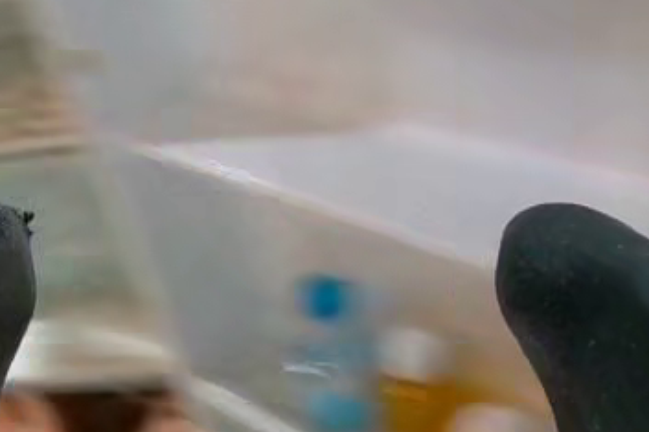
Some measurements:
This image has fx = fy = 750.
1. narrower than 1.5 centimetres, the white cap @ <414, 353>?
no
